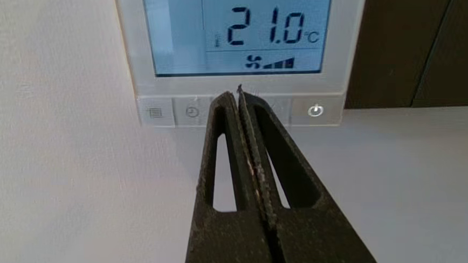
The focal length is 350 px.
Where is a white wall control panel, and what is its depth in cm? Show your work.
Pixel: (238, 12)
Opposite edges: (120, 26), (360, 26)
Apparent span = 360 - 120 = 240 px
True span: about 8.6 cm
Distance from the camera = focal length * true span / apparent span = 350 * 8.6 / 240 = 12.5 cm
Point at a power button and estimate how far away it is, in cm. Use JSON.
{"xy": [316, 110], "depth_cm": 14.2}
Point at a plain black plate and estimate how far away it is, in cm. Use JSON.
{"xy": [436, 12], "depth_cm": 12.1}
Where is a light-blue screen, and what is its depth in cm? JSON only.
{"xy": [178, 6], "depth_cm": 12.4}
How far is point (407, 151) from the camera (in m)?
0.17
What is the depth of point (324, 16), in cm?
12.1
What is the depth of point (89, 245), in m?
0.23
